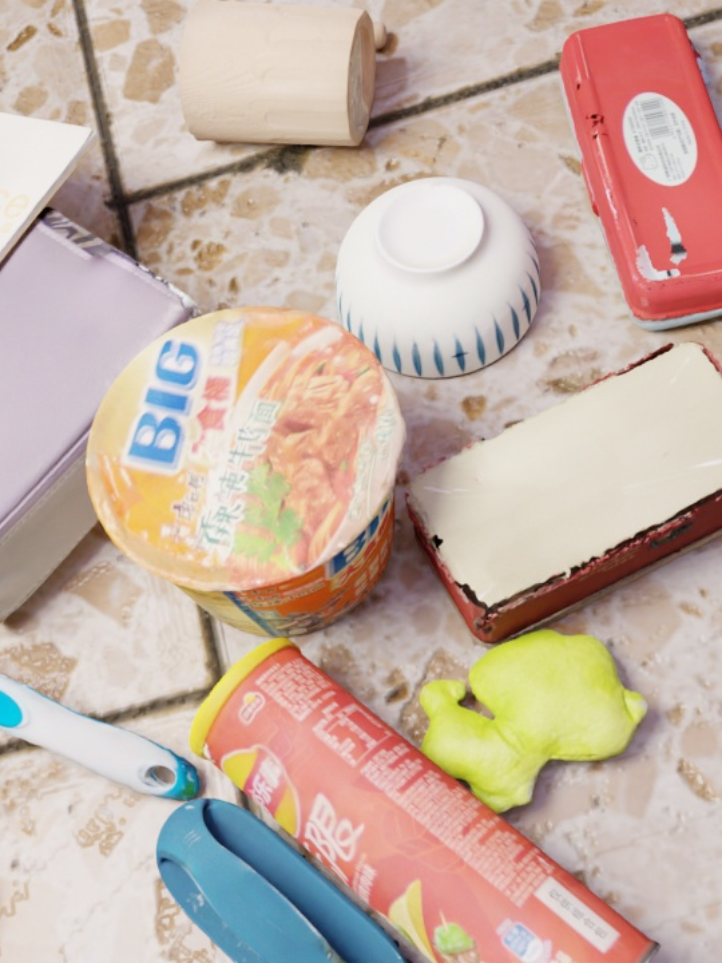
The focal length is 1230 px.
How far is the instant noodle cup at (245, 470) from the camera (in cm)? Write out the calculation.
Endpoints: (247, 306), (247, 632)
True size ≈ 16.4 cm
Size in pixels = 632 - 306 = 326 px
Distance = focal length * true size / size in pixels = 1230 * 16.4 / 326 = 61.9 cm
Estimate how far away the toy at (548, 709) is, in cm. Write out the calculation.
Endpoints: (434, 763), (616, 664)
True size ≈ 9.8 cm
Size in pixels = sqrt((616 - 434)^2 + (763 - 664)^2) = 207 px
Distance = focal length * true size / size in pixels = 1230 * 9.8 / 207 = 58.2 cm
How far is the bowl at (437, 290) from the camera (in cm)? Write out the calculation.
Endpoints: (335, 277), (539, 277)
True size ≈ 11.4 cm
Size in pixels = 539 - 335 = 204 px
Distance = focal length * true size / size in pixels = 1230 * 11.4 / 204 = 68.7 cm
